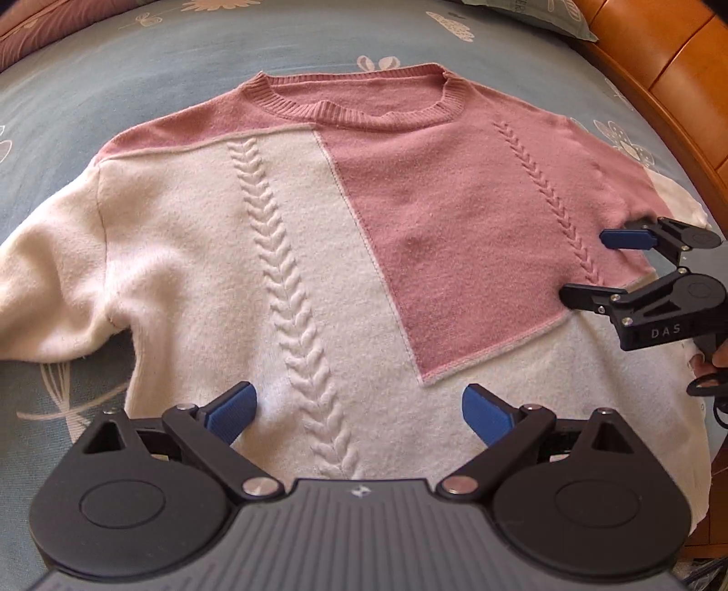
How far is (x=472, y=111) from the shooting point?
285 millimetres

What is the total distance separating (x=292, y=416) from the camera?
151 millimetres

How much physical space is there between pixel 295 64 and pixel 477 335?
0.313 meters

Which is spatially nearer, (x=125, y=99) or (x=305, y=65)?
(x=125, y=99)

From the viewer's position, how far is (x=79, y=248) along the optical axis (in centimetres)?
14.3

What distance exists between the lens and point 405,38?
1.141 feet

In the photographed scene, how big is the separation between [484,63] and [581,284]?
0.367m

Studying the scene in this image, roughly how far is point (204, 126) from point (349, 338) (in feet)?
0.662

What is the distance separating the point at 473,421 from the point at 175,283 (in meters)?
0.162

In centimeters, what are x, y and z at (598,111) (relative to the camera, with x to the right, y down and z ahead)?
(41.8, -34.4, 41.1)

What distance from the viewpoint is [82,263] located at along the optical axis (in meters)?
0.142

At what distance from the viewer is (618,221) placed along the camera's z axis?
0.253 meters

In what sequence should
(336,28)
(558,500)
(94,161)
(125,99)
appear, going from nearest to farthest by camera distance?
(558,500) < (94,161) < (125,99) < (336,28)

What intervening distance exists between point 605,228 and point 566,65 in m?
0.546

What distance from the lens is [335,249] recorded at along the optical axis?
19.3 cm

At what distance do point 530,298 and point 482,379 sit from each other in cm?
7.0

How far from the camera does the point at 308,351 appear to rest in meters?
0.165

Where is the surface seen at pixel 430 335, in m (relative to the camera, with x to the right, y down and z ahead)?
(0.038, 0.015, 0.180)

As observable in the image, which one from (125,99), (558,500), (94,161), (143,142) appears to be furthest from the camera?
(125,99)

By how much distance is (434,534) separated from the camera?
0.158ft

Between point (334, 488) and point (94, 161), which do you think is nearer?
point (334, 488)

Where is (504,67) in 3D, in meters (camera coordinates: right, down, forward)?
(0.214, -0.356, 0.376)

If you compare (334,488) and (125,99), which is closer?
(334,488)
